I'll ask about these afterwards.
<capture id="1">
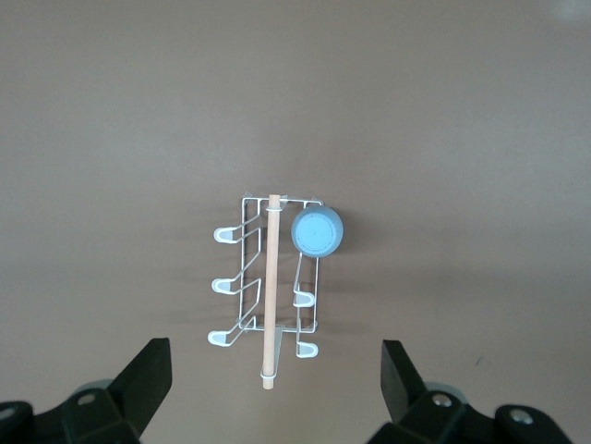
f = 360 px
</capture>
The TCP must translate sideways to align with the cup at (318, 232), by 0.034 m to the right.
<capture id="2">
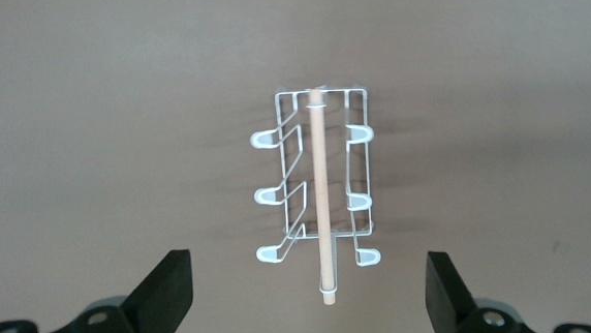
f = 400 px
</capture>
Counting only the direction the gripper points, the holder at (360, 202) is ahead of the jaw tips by 0.294 m.
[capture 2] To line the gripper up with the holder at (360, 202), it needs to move 0.040 m to the right.
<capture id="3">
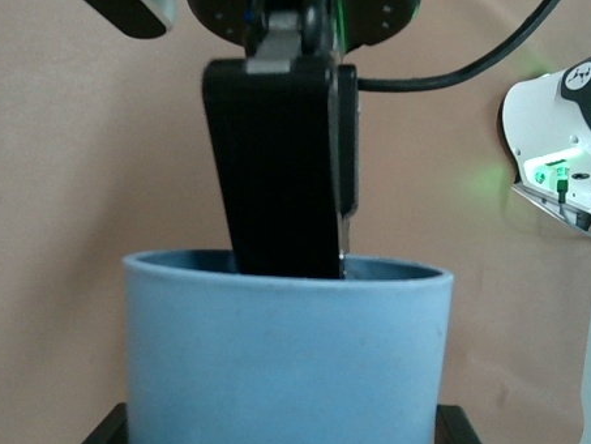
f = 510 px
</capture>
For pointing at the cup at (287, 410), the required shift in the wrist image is up.
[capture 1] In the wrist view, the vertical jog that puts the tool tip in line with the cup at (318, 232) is 0.030 m up.
